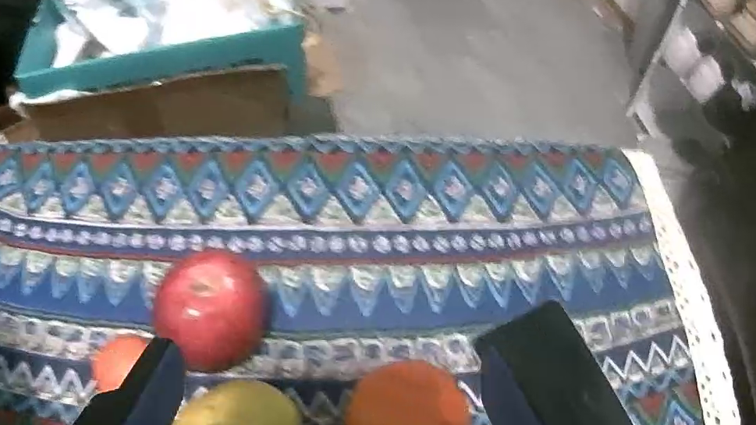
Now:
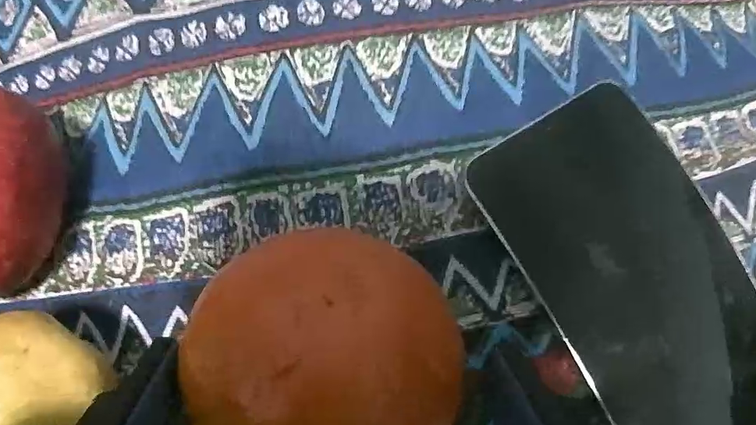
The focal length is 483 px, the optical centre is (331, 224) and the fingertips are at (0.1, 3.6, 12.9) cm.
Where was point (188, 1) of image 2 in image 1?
[333, 222]
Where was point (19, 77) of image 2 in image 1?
[216, 238]
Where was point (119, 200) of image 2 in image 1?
[289, 331]
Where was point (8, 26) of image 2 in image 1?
[206, 199]
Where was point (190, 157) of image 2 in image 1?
[331, 315]
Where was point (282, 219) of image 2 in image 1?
[379, 354]
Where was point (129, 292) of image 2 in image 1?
[294, 380]
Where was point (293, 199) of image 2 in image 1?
[386, 345]
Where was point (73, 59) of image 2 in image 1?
[258, 239]
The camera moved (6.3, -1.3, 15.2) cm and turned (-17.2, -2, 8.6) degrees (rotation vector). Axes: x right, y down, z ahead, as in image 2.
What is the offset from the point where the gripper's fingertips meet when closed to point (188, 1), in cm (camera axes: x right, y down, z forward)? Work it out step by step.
Match in image 1: (333, 222)
Lens distortion: too large to triangulate
Estimated depth ~ 17.2 cm
Right of the camera ~ -5.7 cm
Down from the camera ~ -8.9 cm
From the fingertips = (right, down, depth) - fingertips = (-5.7, -8.9, 17.2) - (0.1, 3.6, 12.9) = (-5.8, -12.5, 4.3) cm
Between the fingers? no
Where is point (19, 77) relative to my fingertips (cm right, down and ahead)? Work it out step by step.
Match in image 1: (216, 238)
Lens distortion: too large to triangulate
Estimated depth ~ 17.2 cm
Right of the camera ~ -13.6 cm
Down from the camera ~ -6.4 cm
From the fingertips = (right, down, depth) - fingertips = (-13.6, -6.4, 17.2) - (0.1, 3.6, 12.9) = (-13.7, -10.0, 4.3) cm
Between the fingers? no
